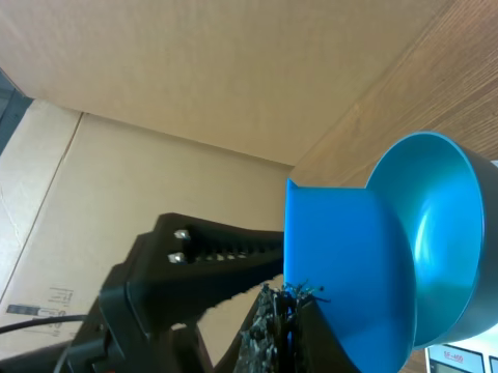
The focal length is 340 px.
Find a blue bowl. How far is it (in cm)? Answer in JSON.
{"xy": [448, 193], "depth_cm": 30.5}
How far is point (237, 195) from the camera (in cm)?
102.4
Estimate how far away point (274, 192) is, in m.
1.067
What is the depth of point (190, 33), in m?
0.560
